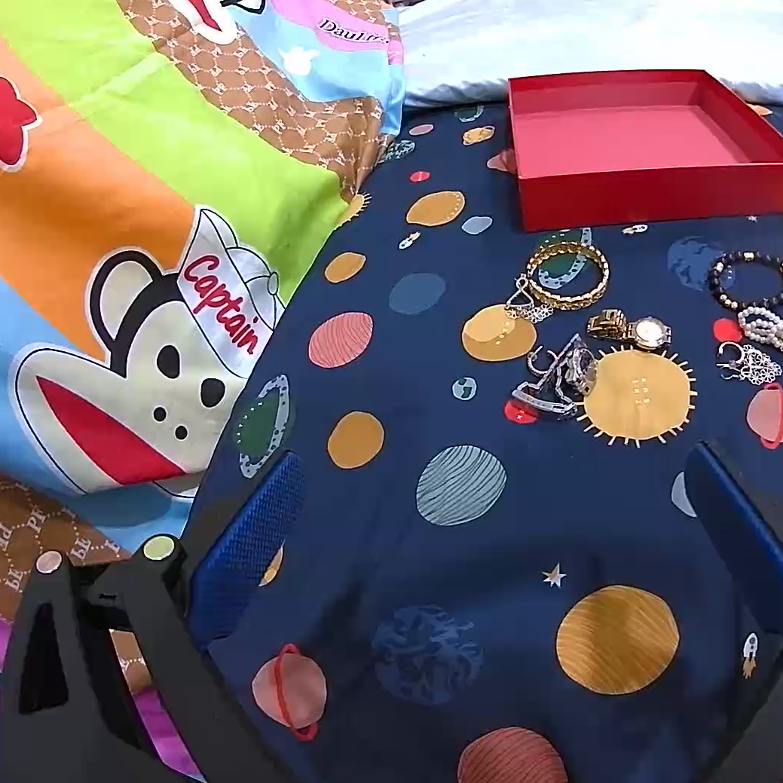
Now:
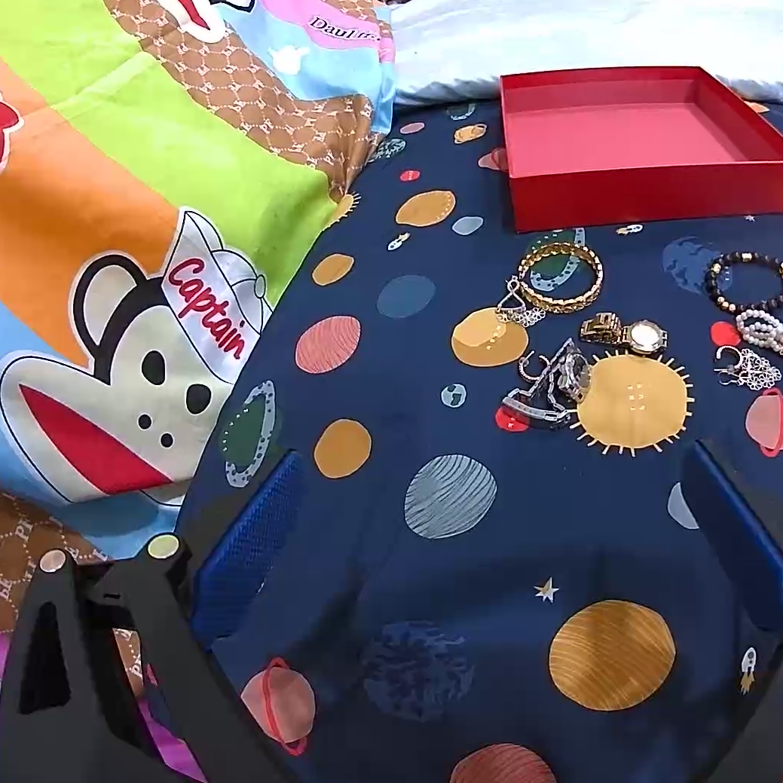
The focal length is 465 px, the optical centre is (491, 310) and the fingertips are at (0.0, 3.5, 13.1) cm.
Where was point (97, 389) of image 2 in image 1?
[113, 381]
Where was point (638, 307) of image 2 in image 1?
[643, 304]
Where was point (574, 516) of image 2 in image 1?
[581, 505]
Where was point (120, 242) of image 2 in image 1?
[137, 238]
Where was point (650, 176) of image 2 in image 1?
[655, 178]
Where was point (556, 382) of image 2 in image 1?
[564, 376]
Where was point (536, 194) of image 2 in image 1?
[543, 194]
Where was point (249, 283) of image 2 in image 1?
[262, 280]
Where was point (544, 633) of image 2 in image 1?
[552, 618]
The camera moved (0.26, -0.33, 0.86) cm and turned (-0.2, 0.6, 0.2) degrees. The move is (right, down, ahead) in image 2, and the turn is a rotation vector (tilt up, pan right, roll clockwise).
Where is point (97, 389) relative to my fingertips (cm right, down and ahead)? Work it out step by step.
In image 1: (113, 381)
Lens distortion: too large to triangulate
Estimated depth ≈ 19.5 cm
Right of the camera ≈ -23.0 cm
Down from the camera ≈ 4.6 cm
From the fingertips = (right, down, depth) − fingertips = (-23.0, 4.6, 19.5) − (0.0, 3.5, 13.1) = (-23.0, 1.1, 6.4) cm
Is that point where the fingertips would close? no
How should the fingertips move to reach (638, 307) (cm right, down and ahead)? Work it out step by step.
In image 1: (643, 304)
Lens distortion: small
Without the rotation = (643, 304) rotated by (0.2, -0.6, -0.2) degrees = (638, 302)
Disparity in y = 302 − 307 = -5 px, too small to triangulate
Estimated depth ≈ 28.1 cm
Right of the camera ≈ 9.3 cm
Down from the camera ≈ -0.2 cm
From the fingertips = (right, down, depth) − fingertips = (9.3, -0.2, 28.1) − (0.0, 3.5, 13.1) = (9.3, -3.7, 15.0) cm
Is that point where the fingertips would close? no
